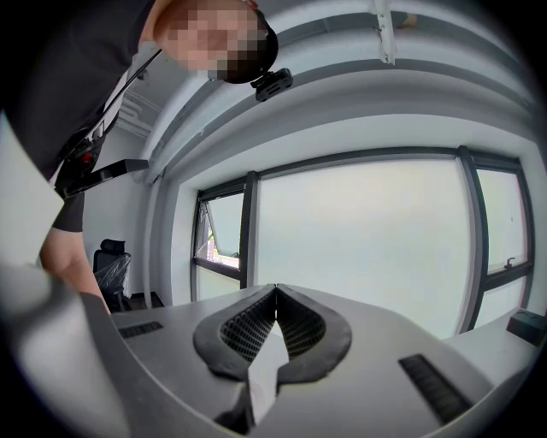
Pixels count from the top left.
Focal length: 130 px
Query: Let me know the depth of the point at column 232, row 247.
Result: 147.2 centimeters
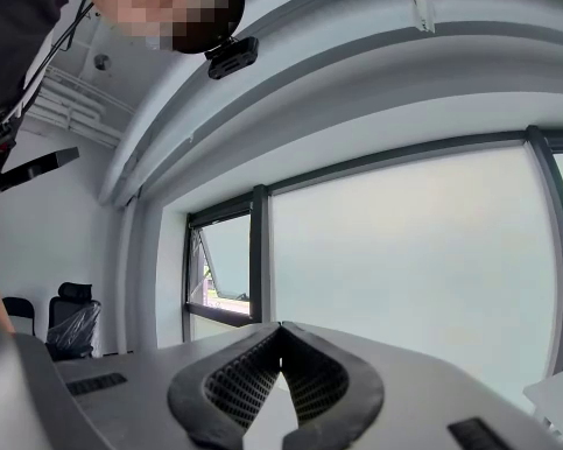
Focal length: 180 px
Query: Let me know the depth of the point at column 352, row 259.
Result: 83.6 centimeters
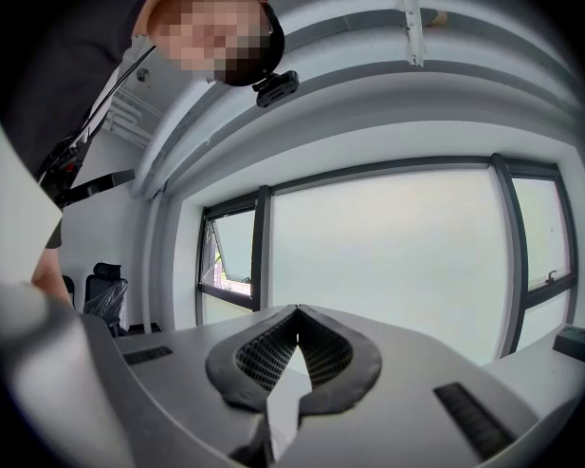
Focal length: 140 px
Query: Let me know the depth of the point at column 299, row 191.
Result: 101.4 centimeters
